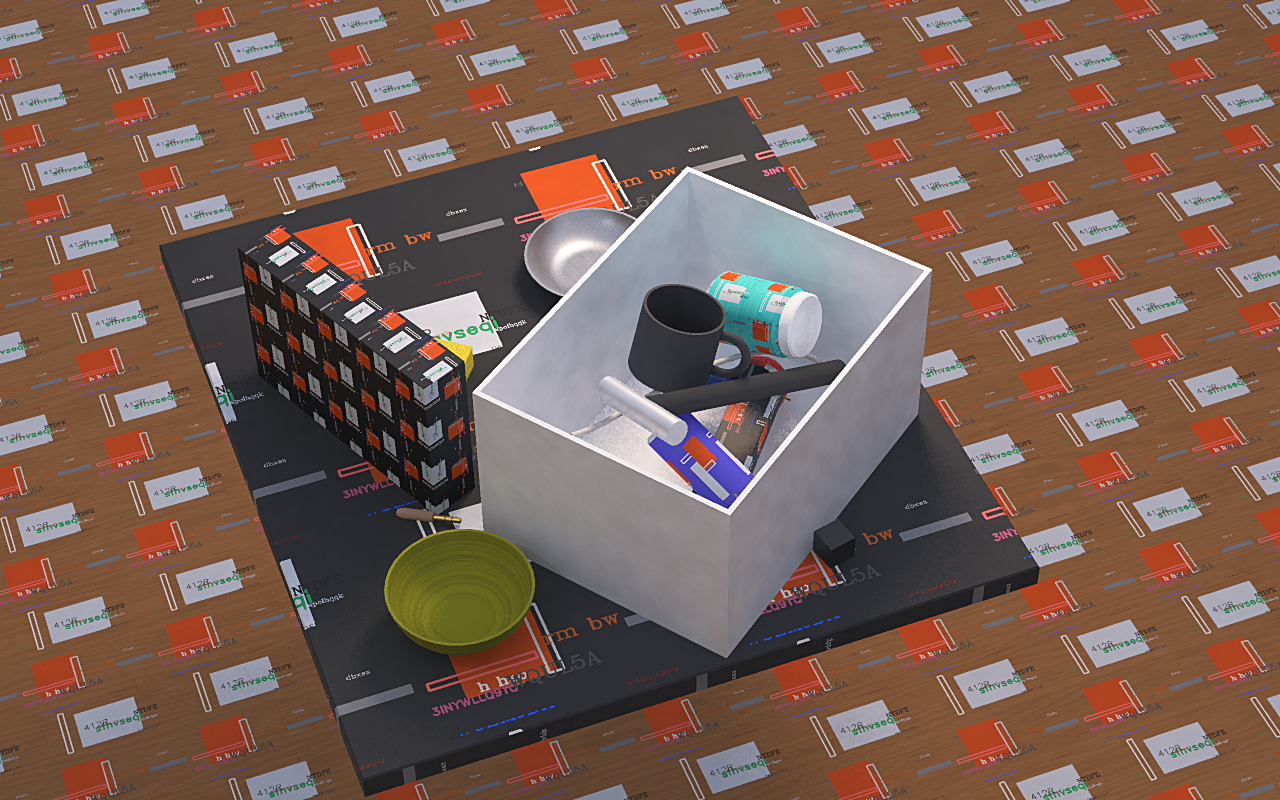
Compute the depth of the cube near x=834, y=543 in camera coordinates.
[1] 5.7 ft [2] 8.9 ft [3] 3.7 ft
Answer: 2
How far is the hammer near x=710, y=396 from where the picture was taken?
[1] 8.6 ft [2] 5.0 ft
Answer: 1
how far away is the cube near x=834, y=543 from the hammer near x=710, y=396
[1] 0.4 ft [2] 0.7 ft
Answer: 2
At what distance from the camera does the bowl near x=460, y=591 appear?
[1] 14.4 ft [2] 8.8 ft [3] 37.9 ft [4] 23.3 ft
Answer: 2
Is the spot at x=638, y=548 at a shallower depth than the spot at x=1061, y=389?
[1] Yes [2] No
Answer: 1
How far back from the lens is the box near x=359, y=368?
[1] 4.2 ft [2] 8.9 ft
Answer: 2
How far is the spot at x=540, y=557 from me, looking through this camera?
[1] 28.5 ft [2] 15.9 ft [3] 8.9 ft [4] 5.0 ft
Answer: 3
